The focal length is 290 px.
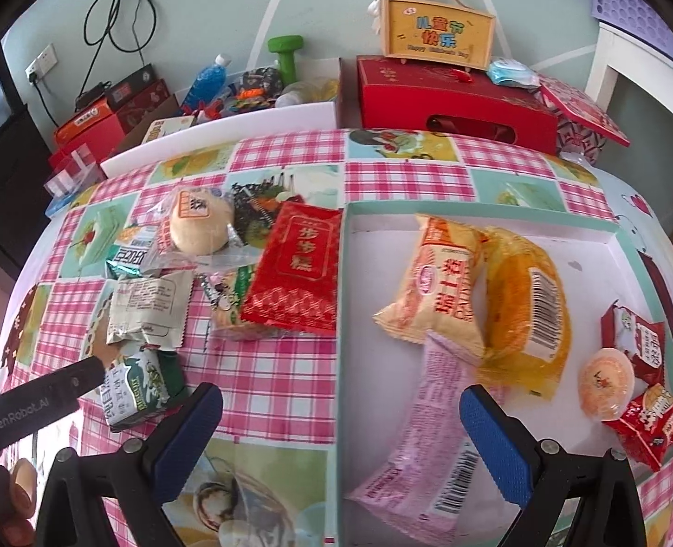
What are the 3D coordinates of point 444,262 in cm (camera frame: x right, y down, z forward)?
(6.3, -0.7, 15.9)

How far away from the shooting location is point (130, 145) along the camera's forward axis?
40.4cm

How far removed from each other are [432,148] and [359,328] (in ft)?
0.71

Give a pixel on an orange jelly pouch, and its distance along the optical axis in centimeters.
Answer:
(528, 317), 11.9 centimeters

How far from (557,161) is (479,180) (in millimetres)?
153

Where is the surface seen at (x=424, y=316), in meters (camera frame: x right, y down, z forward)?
(0.049, 0.023, 0.150)

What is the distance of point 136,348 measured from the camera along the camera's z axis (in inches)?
7.29

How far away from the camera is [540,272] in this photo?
0.13 meters

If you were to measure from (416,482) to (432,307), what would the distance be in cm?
9.1

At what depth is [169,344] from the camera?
0.600 ft

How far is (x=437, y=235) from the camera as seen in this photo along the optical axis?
178 millimetres

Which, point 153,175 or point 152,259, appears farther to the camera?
point 153,175

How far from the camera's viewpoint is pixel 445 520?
0.09 meters

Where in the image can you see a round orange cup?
[605, 382]

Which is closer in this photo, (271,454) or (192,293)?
(271,454)

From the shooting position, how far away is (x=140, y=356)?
6.00 inches

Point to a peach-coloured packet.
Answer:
[441,280]

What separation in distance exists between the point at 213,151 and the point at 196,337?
0.23 meters

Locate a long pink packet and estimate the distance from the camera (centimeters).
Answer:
(426, 442), 10.8 centimeters

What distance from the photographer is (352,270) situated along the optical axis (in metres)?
0.21

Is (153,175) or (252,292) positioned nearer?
(252,292)

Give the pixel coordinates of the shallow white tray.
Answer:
[588, 271]
